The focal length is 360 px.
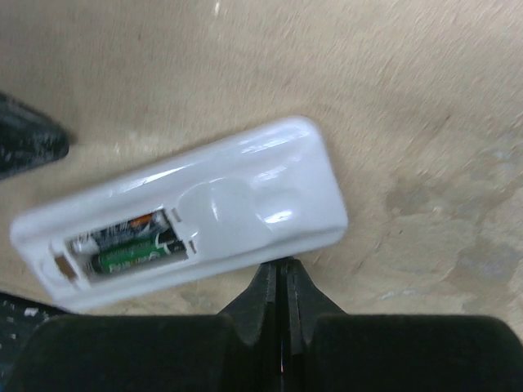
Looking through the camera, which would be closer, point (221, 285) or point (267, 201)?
point (267, 201)

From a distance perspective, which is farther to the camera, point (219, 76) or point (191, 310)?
point (191, 310)

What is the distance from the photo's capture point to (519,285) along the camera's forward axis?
13.8cm

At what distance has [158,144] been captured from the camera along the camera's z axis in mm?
142

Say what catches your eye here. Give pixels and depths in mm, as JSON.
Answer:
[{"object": "remote control", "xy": [205, 204], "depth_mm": 133}]

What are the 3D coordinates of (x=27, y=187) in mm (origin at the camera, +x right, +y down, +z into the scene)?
(-100, -3, 159)

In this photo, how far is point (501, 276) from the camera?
13.8 cm

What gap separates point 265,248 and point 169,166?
48 mm

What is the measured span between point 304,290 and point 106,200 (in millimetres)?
84

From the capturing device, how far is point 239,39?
0.12 metres

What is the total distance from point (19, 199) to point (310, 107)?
0.435 feet

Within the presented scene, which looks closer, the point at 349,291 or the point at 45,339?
the point at 45,339

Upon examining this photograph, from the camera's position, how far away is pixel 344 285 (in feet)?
0.50

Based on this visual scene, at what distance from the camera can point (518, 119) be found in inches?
4.59

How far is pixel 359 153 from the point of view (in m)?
0.13

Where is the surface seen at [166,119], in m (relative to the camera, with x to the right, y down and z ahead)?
(-0.036, -0.029, 0.138)

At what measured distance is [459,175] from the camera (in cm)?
12.7

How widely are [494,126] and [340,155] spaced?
2.15 inches
